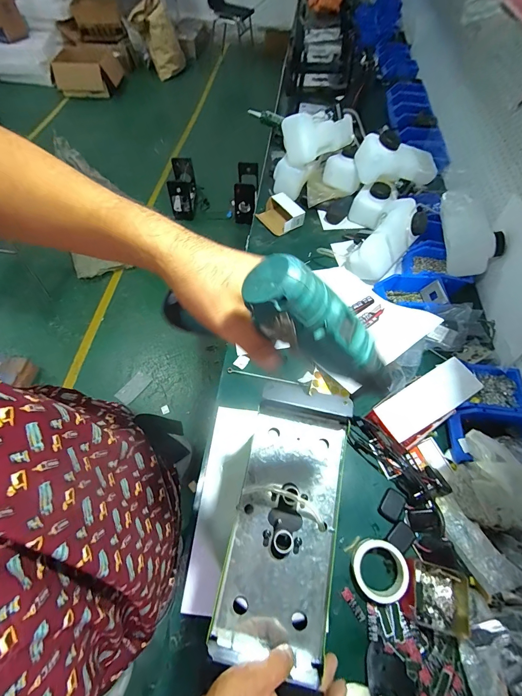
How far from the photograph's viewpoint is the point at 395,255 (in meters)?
0.971

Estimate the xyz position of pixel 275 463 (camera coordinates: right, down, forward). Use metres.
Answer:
(0.021, 0.175, 0.473)

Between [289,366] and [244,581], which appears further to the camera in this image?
[289,366]

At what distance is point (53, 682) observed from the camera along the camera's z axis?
7.39 inches

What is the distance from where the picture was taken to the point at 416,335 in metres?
0.712

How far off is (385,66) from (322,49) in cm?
39.8

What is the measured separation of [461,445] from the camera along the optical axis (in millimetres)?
701

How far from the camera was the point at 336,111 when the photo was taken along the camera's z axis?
1045 mm

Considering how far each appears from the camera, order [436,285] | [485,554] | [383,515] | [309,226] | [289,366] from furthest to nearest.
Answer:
1. [309,226]
2. [436,285]
3. [289,366]
4. [383,515]
5. [485,554]

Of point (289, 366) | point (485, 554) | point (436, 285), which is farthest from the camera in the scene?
point (436, 285)

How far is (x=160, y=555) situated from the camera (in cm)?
35.0

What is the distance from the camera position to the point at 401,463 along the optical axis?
26.47 inches

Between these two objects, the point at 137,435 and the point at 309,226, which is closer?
the point at 137,435

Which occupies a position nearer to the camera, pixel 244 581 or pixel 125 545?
pixel 125 545

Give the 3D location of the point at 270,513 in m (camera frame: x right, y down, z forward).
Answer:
(0.014, 0.236, 0.443)

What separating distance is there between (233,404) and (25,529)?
0.598 meters

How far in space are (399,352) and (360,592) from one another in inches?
19.12

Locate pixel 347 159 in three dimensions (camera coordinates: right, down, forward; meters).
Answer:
(0.303, -0.658, 1.085)

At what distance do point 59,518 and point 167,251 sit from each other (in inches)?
8.02

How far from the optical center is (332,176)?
1127 millimetres

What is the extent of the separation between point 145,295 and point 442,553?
5.663 ft

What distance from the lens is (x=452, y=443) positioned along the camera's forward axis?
28.25 inches

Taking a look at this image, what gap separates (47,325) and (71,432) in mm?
1773
